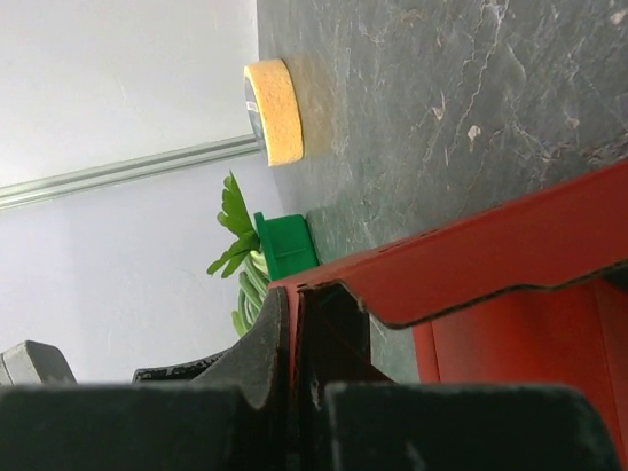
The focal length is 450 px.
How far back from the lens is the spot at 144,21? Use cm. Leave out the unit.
53.6
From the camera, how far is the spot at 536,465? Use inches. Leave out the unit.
1.2
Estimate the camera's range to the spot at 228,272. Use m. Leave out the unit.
0.520
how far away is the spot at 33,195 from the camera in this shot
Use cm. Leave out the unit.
79.0
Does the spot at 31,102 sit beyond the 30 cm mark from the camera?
Yep.
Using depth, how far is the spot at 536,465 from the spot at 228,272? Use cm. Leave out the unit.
50.4
